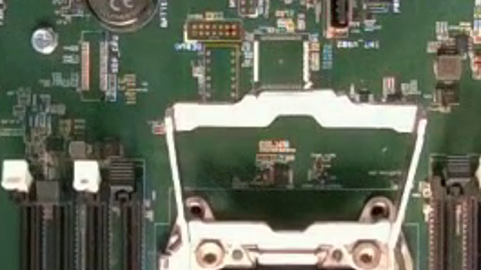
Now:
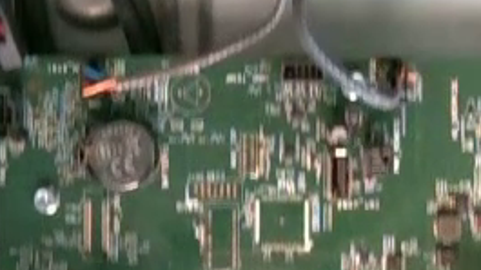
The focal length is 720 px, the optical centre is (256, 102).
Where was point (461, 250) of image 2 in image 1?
[462, 90]
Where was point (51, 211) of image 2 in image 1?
[49, 50]
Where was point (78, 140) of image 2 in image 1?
out of view
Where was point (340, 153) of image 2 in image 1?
out of view
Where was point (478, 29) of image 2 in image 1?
out of view
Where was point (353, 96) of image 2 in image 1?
out of view
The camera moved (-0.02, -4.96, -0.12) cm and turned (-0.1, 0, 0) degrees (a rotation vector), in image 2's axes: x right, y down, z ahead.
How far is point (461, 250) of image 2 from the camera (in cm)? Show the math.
In image 1: (462, 90)
Lens distortion: small
Without the rotation = (462, 90) rotated by (0.1, 0, 0) degrees = (462, 89)
Disparity in y = 89 - 250 = -161 px
Pixels from centre = 89 - 102 = -13 px
Depth = (focal length × move down - pixels from centre × move ahead) / disparity = (720 × (-4.96) - (-13) × (-0.12)) / (-161) = (-3571.2 - 1.56) / (-161) = -3572.76 / (-161) = 22.2 cm
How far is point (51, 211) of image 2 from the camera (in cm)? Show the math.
In image 1: (49, 50)
Lens distortion: small
Without the rotation = (49, 50) rotated by (0.1, 0, 0) degrees = (49, 49)
Disparity in y = 49 - 211 = -162 px
Pixels from centre = 49 - 102 = -53 px
Depth = (focal length × move down - pixels from centre × move ahead) / disparity = (720 × (-4.96) - (-53) × (-0.12)) / (-162) = (-3571.2 - 6.36) / (-162) = -3577.56 / (-162) = 22.1 cm
